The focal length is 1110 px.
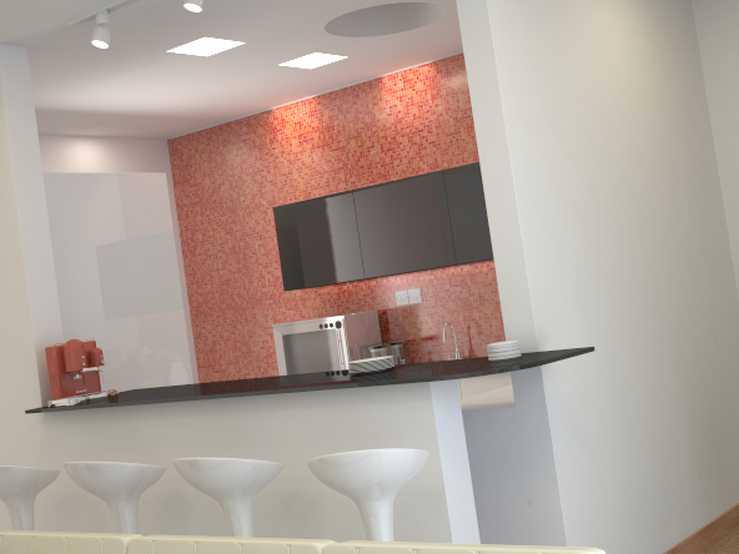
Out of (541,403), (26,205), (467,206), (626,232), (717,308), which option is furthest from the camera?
(467,206)

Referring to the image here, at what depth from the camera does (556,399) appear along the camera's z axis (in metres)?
4.84

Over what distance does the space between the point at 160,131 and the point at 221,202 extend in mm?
795

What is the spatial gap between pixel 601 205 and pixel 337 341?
3092 mm

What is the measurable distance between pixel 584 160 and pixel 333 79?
10.7 ft

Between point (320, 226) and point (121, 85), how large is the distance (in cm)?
181

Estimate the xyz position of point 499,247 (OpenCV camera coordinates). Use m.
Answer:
(0.58, -0.13, 4.87)

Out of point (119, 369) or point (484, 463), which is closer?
point (484, 463)

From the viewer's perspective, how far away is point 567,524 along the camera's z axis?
4.79 metres

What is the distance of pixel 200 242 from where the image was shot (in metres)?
9.60

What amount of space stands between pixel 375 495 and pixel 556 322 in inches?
52.9

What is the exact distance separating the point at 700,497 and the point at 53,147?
18.5 feet

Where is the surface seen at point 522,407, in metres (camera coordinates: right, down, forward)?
(0.67, 0.57, 4.85)

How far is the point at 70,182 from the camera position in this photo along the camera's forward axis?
6.48m

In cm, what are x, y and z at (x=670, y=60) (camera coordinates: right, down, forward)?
(176, -126, 639)

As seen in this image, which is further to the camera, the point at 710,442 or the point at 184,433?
the point at 710,442

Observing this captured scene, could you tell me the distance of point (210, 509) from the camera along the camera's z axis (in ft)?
17.1

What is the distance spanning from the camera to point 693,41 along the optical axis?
22.0 ft

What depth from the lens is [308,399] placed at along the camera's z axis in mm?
4776

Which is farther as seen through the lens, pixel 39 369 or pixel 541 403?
pixel 39 369

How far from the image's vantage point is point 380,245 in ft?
26.1

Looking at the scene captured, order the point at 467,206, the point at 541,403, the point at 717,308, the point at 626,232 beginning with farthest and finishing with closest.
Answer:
the point at 467,206, the point at 717,308, the point at 626,232, the point at 541,403

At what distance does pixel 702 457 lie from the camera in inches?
236
